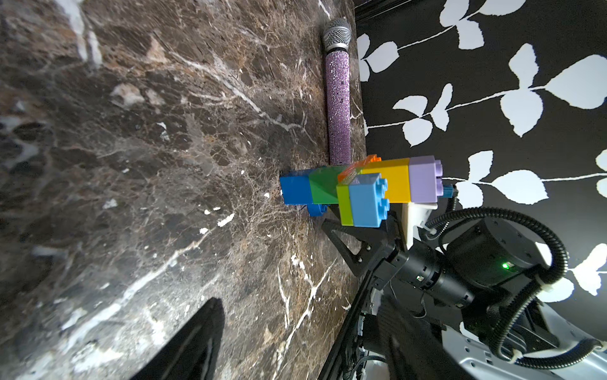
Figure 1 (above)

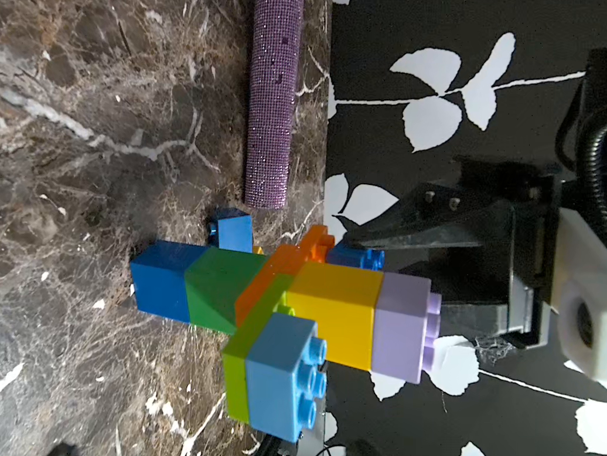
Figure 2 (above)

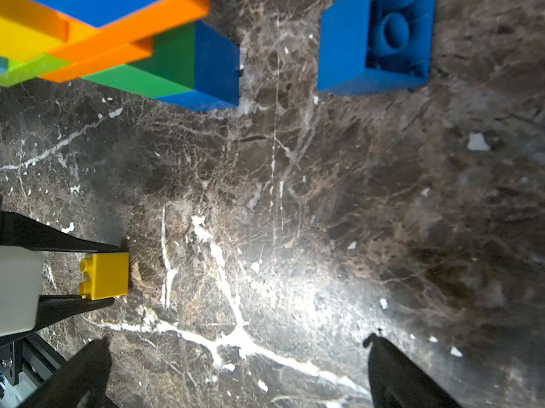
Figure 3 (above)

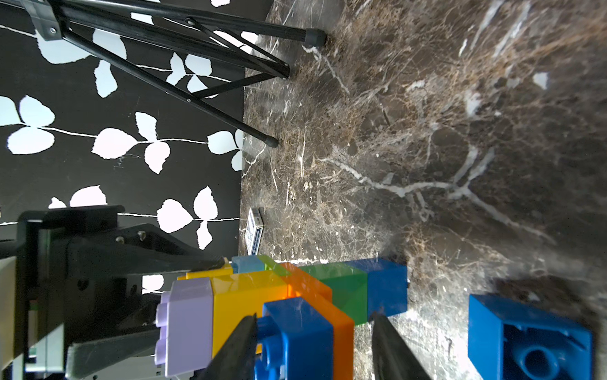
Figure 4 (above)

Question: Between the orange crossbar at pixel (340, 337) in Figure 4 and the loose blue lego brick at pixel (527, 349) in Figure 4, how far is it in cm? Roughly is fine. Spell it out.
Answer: Eight centimetres

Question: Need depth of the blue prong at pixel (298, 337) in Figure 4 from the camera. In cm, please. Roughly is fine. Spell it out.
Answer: Eight centimetres

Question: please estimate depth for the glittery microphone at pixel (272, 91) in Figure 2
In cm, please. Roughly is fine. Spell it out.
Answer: Thirty-four centimetres

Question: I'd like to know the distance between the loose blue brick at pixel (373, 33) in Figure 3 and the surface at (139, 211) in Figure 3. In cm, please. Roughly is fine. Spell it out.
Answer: Nineteen centimetres

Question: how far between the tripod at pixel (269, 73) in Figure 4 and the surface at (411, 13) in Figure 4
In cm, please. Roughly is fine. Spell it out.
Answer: Twenty-five centimetres

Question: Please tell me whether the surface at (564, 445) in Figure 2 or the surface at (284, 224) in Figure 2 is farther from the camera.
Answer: The surface at (564, 445) in Figure 2

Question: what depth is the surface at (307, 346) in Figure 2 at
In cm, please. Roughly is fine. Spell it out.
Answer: Sixteen centimetres

